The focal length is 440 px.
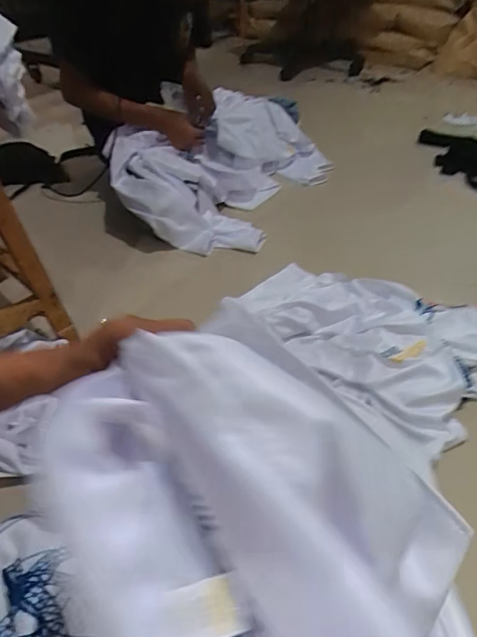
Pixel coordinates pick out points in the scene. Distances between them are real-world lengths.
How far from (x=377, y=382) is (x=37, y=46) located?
1.62 meters

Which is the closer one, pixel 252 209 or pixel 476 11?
pixel 252 209

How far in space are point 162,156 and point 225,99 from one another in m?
0.37

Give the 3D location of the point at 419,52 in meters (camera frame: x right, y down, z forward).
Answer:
(0.853, -1.254, 2.090)

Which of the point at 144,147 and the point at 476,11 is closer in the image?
the point at 144,147

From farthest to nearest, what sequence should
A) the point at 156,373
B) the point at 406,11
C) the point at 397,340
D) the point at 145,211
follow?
1. the point at 406,11
2. the point at 145,211
3. the point at 397,340
4. the point at 156,373

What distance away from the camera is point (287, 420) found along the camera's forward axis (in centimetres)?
23.7

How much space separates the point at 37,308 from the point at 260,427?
61.4 cm

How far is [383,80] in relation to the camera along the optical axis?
2.05 meters

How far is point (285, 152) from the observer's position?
138.1 centimetres

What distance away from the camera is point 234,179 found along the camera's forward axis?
1219 millimetres

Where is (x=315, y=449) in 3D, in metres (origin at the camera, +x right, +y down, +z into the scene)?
(0.040, 0.068, 0.230)

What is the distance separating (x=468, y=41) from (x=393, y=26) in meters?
0.37

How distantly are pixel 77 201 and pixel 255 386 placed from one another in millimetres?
1116

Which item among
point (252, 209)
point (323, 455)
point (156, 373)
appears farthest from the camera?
point (252, 209)

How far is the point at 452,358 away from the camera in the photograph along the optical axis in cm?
75.2

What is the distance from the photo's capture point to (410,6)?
75.19 inches

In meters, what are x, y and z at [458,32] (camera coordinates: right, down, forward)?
(1.044, -1.353, 2.096)

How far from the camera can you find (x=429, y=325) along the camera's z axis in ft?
2.55

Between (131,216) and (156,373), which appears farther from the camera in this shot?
(131,216)

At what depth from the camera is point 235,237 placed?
3.638ft

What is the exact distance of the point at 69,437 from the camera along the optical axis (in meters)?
0.24

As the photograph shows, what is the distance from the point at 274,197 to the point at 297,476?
1168 mm
